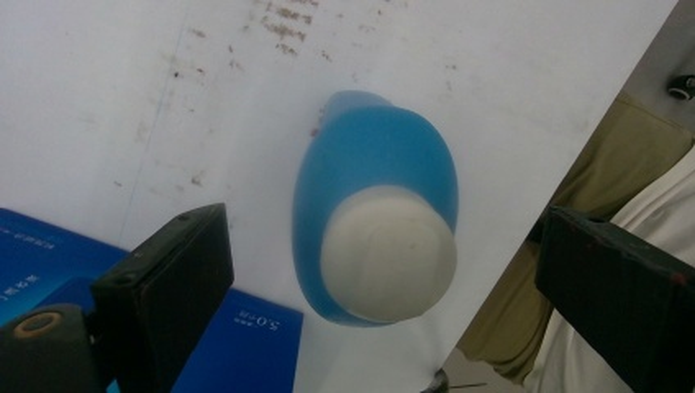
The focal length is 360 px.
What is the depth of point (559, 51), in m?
0.248
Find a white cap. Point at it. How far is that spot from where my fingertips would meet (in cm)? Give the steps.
Where the fingertips would meet: at (377, 220), depth ≈ 11.4 cm
White cap: at (389, 252), depth ≈ 7.5 cm
Ahead = object depth - fingertip depth = 7.5 - 11.4 = -3.9 cm
Right of the fingertips ≈ -0.1 cm
Down from the fingertips ≈ 0.4 cm
Straight-line distance = √(ahead² + right² + down²) = √((-3.9)² + (-0.1)² + 0.4²) = 3.9 cm
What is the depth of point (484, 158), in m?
0.268
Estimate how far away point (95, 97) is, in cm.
24.4
